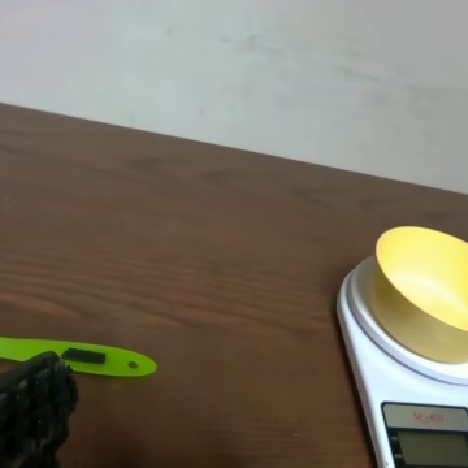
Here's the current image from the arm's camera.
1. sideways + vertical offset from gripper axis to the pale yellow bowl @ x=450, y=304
Right by 14.3 cm / down by 13.5 cm
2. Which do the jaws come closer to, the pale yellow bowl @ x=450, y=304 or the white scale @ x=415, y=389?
The white scale
